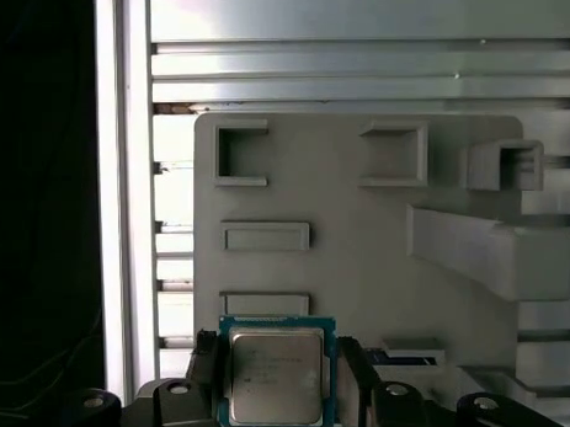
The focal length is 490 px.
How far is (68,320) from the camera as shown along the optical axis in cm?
116.0

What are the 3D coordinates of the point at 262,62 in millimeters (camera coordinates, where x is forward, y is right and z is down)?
(324, -15, -101)

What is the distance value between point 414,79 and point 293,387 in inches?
9.49

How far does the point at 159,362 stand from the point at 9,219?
0.983 metres

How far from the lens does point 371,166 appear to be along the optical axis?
324mm

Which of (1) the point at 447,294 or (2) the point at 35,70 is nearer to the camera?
(1) the point at 447,294

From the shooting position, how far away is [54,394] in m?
1.174

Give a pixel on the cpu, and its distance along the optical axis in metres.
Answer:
[277, 377], 0.156 metres

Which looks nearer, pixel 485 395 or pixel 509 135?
pixel 485 395

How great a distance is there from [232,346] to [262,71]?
0.217m

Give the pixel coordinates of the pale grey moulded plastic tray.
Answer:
[357, 251]

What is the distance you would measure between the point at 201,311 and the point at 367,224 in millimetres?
125

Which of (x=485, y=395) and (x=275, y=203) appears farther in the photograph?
(x=275, y=203)

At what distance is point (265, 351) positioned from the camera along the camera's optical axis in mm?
156

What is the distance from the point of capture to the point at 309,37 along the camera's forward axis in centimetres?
32.3

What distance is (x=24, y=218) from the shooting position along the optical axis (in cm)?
112.9

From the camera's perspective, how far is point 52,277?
45.19 inches

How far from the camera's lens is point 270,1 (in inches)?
12.61

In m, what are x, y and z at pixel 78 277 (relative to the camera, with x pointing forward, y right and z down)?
(1.154, -0.501, 0.155)

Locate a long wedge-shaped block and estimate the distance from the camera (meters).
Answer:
(486,251), 0.205 meters
